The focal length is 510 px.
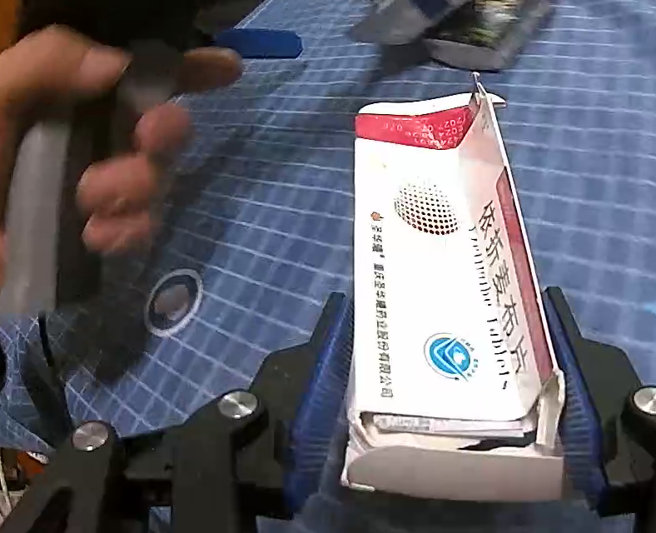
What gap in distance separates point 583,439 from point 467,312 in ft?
0.138

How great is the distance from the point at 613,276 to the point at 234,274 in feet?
0.522

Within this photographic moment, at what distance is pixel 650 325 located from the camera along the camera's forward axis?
133 mm

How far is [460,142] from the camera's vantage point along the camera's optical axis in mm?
143

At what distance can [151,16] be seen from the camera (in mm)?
160

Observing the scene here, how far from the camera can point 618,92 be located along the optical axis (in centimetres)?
18.7

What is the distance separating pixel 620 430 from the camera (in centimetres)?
6.7

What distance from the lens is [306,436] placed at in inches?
3.15

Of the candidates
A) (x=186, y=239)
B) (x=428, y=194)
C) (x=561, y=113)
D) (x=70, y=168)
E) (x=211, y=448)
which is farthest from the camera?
(x=186, y=239)

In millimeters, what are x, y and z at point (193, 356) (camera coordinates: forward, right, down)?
(217, -60, 40)

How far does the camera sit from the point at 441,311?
0.109m

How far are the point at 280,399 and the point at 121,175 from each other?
0.114 metres

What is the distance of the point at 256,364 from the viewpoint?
0.199 m

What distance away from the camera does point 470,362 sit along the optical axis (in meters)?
0.099

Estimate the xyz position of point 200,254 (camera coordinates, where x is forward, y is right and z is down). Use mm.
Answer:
(253, -65, -5)

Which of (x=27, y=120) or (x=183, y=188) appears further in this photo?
(x=183, y=188)

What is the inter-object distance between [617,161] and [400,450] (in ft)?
0.483

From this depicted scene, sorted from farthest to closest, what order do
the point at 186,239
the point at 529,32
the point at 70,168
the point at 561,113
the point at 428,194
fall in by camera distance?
the point at 186,239
the point at 529,32
the point at 561,113
the point at 70,168
the point at 428,194

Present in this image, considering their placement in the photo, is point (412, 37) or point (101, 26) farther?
point (412, 37)

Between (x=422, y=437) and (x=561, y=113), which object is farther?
(x=561, y=113)

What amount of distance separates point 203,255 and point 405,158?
13.9 centimetres

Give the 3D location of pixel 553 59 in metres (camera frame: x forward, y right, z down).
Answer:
(0.216, 0.108, -0.100)

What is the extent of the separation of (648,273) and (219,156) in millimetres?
241
